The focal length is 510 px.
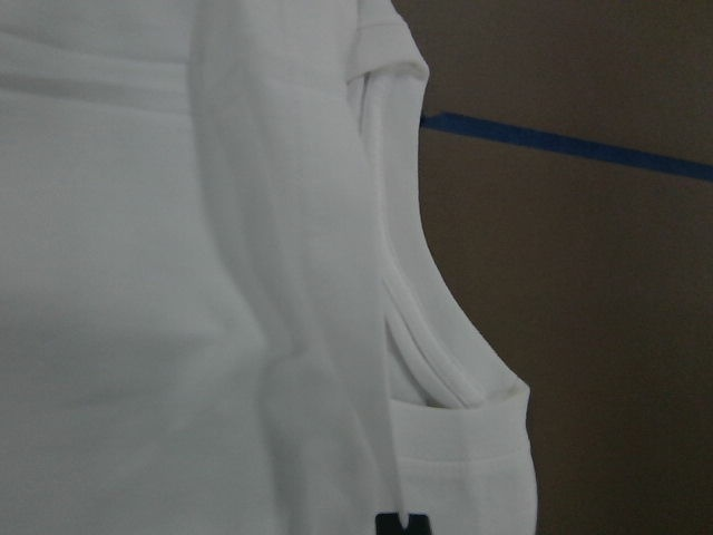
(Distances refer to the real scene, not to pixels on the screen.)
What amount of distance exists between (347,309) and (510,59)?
0.16 meters

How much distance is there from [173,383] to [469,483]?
0.12 metres

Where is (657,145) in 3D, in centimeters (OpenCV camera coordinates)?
(17.0, -6.8, 29.2)

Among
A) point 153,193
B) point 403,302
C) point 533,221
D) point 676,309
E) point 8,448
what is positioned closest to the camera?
point 8,448

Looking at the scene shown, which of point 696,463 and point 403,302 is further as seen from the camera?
point 696,463

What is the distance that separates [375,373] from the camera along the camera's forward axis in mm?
181

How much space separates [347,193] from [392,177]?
0.095 ft

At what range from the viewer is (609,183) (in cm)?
27.1

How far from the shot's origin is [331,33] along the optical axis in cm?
21.7

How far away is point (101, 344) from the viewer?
0.17 meters

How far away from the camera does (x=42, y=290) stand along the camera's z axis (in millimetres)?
162

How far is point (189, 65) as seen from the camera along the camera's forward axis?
0.637 feet

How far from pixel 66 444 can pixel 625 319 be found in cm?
24.6

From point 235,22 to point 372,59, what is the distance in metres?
0.06

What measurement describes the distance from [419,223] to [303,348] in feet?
0.25

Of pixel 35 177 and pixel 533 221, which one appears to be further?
pixel 533 221

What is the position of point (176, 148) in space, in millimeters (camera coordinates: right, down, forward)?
(-66, -43, 188)

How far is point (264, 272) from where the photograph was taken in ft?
0.61

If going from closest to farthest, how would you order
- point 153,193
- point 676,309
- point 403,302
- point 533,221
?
1. point 153,193
2. point 403,302
3. point 533,221
4. point 676,309

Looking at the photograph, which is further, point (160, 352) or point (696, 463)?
point (696, 463)

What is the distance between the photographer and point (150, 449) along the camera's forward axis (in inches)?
6.60

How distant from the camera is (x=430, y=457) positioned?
20.1 centimetres

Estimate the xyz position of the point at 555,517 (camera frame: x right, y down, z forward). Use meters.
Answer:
(0.084, 0.108, 0.220)
